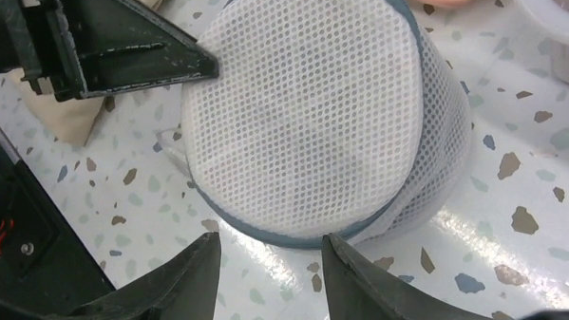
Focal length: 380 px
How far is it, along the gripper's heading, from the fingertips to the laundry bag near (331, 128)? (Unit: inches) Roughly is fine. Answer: 3in from the fingertips.
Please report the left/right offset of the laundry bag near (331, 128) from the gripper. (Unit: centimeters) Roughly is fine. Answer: About 3cm to the right.
